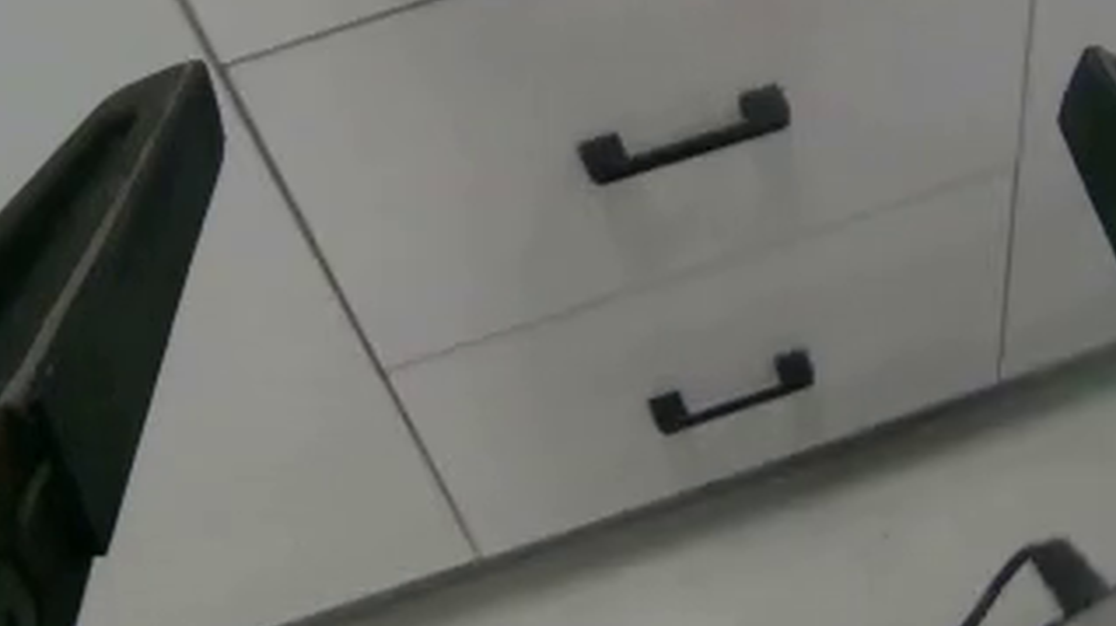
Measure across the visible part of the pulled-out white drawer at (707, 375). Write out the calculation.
True span ~ 36.7 cm
Edges: (436, 464), (998, 281)
Span in pixels = sqrt((998 - 436)**2 + (464 - 281)**2) = 591 px
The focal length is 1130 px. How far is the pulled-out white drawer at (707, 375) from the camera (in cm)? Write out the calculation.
Depth = focal length * true span / span in pixels = 1130 * 36.7 / 591 = 70.2 cm
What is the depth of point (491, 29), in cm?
48.1
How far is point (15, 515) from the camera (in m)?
0.08
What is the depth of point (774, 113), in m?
0.54
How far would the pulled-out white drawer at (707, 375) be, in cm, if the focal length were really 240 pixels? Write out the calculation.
Depth = focal length * true span / span in pixels = 240 * 36.7 / 591 = 14.9 cm
